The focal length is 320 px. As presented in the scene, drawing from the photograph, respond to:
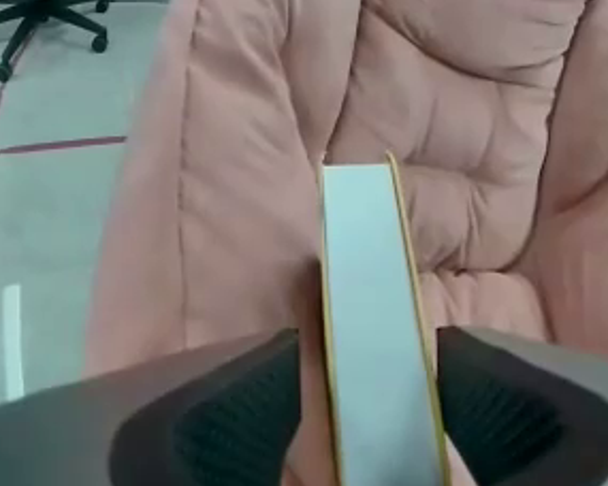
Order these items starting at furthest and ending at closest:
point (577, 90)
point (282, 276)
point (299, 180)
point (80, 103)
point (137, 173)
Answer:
point (80, 103), point (577, 90), point (299, 180), point (282, 276), point (137, 173)

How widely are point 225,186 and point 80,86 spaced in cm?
120.5

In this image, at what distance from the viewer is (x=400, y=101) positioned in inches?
12.54

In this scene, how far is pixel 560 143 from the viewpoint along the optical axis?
1.196ft

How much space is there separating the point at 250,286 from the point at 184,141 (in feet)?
0.271

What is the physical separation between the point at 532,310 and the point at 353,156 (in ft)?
1.144

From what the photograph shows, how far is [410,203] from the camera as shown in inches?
15.02

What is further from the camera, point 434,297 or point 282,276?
point 434,297

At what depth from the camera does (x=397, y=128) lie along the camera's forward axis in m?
0.333

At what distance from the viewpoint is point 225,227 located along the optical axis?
6.74 inches

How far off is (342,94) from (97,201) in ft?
2.549

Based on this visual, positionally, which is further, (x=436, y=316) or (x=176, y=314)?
(x=436, y=316)

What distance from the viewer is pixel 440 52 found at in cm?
31.3

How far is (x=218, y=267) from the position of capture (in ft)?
0.548

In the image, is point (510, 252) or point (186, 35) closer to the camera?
point (186, 35)

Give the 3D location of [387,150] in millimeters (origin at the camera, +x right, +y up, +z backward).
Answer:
(92, 104, -341)

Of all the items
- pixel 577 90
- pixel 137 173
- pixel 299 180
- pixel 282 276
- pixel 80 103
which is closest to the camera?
pixel 137 173

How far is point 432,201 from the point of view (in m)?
0.389

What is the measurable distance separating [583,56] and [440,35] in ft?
0.863

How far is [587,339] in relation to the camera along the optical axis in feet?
1.089

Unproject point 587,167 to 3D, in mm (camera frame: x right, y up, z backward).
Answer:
(404, 94, -341)

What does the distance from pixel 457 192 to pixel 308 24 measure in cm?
30.2

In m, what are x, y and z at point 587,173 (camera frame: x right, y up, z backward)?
(0.405, 0.085, -0.344)
